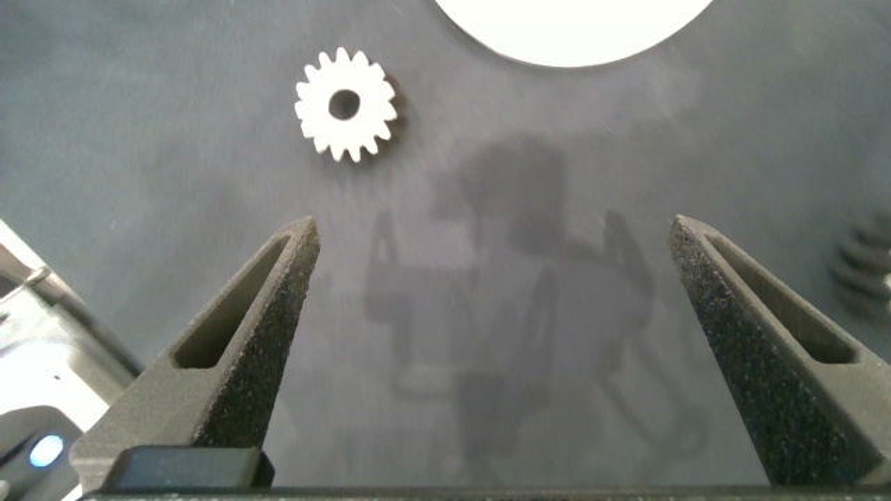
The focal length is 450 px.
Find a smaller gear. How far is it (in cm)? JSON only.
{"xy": [344, 109], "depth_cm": 18.8}
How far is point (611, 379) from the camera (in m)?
0.21
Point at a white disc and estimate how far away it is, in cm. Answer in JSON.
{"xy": [561, 34], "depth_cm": 18.3}
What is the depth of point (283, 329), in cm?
10.0
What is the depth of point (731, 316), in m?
0.09
